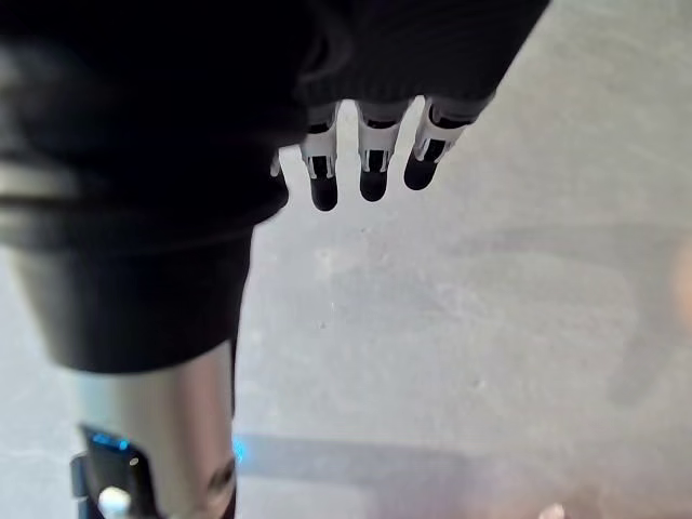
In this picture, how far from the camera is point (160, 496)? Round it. Roughly 3 in from the viewpoint.
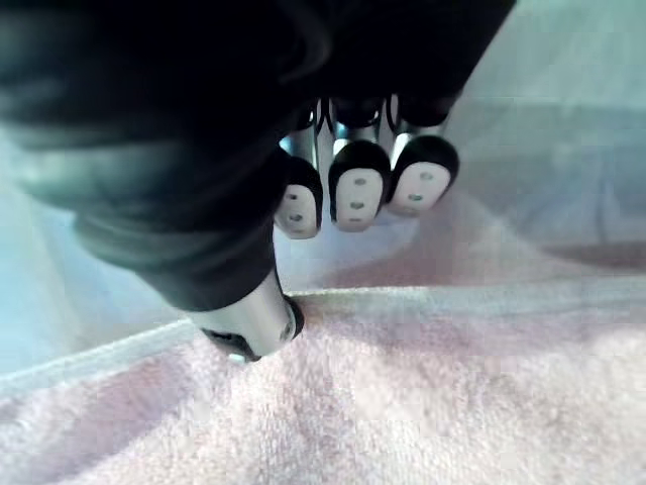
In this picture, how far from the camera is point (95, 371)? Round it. Roughly 6 in from the viewpoint.
